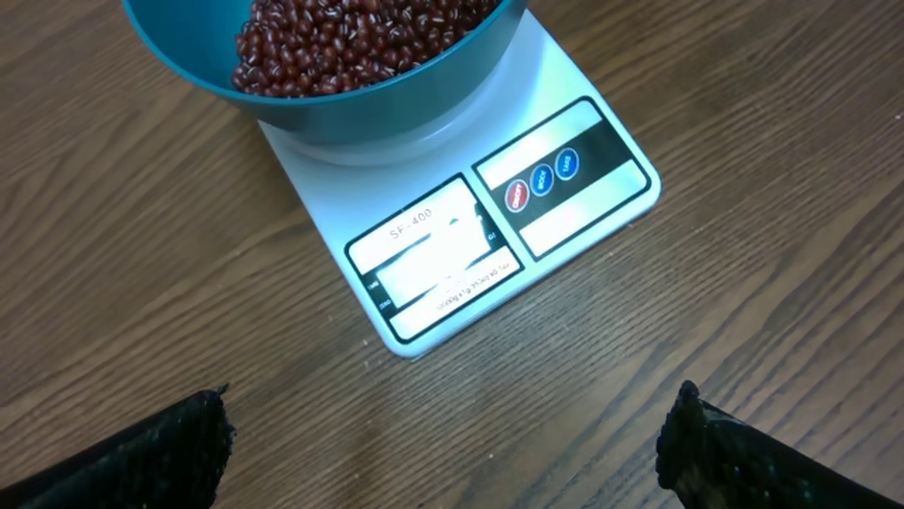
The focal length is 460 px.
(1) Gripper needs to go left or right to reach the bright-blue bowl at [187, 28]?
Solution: The answer is left.
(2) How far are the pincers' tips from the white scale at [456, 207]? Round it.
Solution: The fingertips are 14 cm from the white scale.
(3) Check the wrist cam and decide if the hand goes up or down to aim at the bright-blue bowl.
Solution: That's a move up.
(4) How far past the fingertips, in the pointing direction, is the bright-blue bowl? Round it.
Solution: I'd say 14 cm.
